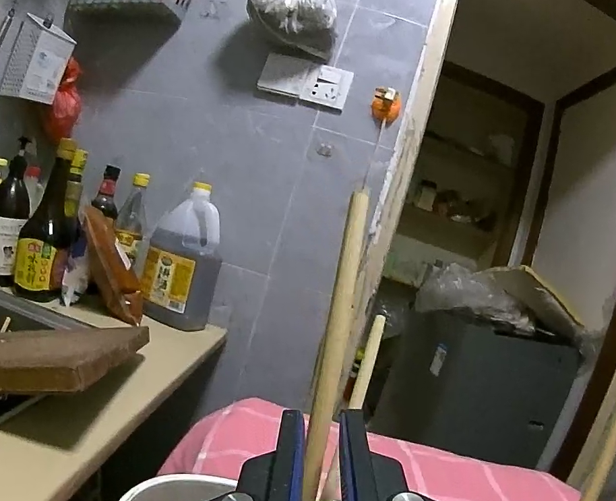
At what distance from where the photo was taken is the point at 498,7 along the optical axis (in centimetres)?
153.5

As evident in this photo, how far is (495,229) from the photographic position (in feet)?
6.705

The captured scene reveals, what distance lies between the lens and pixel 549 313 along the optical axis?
1.190 metres

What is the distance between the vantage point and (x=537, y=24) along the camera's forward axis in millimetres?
1514

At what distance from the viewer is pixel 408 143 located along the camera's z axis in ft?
2.558

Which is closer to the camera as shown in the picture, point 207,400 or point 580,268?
point 207,400

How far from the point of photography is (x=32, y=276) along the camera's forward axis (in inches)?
22.27

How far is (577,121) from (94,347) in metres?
2.106

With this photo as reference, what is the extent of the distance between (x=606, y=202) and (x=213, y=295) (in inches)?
56.65

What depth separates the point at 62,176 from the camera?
1.961 ft

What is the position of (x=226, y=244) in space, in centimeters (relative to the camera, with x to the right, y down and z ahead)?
(-15.4, -1.3, 77.6)

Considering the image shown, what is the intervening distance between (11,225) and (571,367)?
157.2 centimetres

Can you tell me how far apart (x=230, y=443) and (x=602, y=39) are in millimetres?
2032

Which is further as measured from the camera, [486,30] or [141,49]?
[486,30]

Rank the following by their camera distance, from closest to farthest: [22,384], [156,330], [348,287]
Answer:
1. [348,287]
2. [22,384]
3. [156,330]

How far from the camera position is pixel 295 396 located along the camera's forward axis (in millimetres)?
779

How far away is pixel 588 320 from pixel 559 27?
131.7 centimetres

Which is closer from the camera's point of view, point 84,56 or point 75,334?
point 75,334

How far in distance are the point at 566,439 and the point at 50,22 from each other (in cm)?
154.3

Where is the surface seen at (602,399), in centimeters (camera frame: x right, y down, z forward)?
(76.0, 34.8, 81.2)

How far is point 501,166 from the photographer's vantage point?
2042 mm

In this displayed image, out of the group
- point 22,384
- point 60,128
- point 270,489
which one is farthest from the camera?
point 60,128

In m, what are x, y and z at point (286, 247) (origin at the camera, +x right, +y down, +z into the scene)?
(-0.041, -0.005, 0.775)
